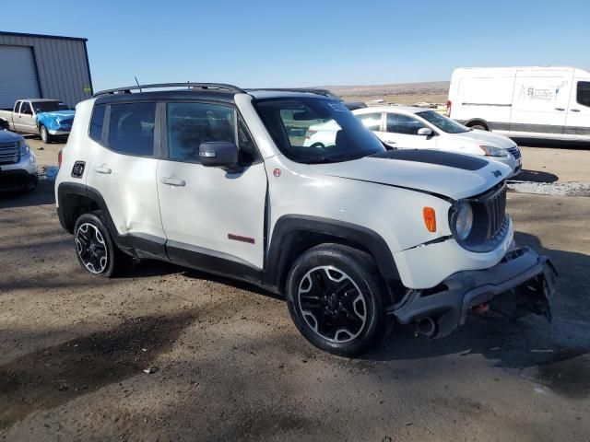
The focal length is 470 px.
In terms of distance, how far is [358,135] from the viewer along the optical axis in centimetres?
409

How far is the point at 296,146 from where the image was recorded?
3.54 m

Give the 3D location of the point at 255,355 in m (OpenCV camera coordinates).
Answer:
(-0.28, 0.96, 3.38)

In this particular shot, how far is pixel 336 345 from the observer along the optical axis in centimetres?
329

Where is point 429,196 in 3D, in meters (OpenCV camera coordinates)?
(0.81, -0.15, 2.86)

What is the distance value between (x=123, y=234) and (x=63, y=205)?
39.9 inches

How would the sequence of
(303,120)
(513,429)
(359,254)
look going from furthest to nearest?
(303,120) → (359,254) → (513,429)

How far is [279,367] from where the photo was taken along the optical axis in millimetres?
3217

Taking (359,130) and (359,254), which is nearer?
(359,254)

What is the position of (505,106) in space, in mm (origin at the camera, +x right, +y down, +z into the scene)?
(6761, -3684, 15203)

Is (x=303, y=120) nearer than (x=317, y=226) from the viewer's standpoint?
No

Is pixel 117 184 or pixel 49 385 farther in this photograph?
pixel 117 184

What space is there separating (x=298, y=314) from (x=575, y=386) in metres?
1.83

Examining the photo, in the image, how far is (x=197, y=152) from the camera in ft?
12.6

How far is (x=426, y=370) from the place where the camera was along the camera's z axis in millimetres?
3174

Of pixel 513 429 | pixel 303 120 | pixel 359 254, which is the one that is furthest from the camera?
pixel 303 120

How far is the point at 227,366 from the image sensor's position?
10.6 feet

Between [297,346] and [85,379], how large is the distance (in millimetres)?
1447

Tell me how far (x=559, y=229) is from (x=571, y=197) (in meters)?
2.43

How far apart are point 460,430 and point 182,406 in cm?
159

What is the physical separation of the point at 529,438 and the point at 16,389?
305 centimetres

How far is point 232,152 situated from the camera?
133 inches

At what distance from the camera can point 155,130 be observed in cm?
409
